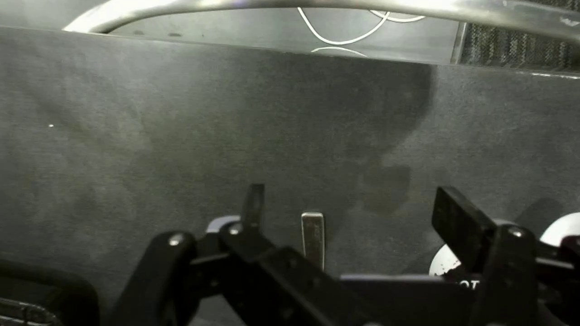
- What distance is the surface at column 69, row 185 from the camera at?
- 11.1 inches.
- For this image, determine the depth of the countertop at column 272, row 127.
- 9.6 inches.
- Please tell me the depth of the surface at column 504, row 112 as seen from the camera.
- 8.7 inches.
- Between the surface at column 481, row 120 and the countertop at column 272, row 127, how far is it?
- 5.6 inches.
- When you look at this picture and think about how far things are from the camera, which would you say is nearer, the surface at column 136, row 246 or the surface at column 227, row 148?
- The surface at column 227, row 148.
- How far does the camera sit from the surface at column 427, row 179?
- 9.5 inches.
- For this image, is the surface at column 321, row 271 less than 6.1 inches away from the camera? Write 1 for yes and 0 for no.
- 1
